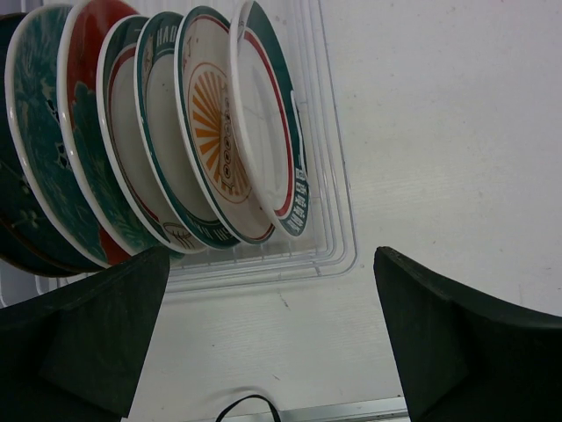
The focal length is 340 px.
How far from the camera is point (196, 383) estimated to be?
1.257 ft

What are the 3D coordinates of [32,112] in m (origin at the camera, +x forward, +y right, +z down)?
(0.210, -0.156, -0.063)

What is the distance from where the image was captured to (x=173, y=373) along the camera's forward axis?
38.5cm

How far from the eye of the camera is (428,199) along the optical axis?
392 millimetres

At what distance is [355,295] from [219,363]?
170 millimetres

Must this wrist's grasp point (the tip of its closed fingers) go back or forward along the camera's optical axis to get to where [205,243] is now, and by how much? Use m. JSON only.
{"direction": "forward", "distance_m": 0.103}

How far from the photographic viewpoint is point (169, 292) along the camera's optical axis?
0.39 m

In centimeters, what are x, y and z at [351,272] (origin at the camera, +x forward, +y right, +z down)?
(38.8, 7.7, 6.5)

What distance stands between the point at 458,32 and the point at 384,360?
1.291 feet

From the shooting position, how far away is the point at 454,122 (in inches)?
15.70

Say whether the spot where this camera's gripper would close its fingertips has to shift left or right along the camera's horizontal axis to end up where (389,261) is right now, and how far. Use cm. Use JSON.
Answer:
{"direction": "right", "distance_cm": 4.6}

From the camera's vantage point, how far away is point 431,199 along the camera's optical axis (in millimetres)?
392

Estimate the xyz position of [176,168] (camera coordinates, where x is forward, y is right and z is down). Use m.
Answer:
(0.248, -0.078, -0.034)

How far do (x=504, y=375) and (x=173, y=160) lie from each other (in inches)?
9.08

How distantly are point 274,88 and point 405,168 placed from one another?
17.4 centimetres

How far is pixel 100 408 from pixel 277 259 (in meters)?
0.30

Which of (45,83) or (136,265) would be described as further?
(45,83)

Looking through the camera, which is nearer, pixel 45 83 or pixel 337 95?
pixel 45 83

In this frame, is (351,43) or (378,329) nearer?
(378,329)

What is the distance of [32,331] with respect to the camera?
7.0 centimetres

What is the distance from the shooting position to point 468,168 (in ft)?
1.29

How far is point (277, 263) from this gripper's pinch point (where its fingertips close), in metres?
0.24

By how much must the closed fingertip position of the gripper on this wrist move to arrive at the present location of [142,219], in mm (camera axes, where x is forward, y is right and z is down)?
(78, -88, -14)

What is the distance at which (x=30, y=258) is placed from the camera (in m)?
0.23

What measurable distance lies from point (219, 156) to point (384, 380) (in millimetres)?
296

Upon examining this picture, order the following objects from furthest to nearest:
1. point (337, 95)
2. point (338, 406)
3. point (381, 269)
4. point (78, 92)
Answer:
point (337, 95) → point (338, 406) → point (78, 92) → point (381, 269)

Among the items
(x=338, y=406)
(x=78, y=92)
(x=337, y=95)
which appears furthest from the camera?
(x=337, y=95)
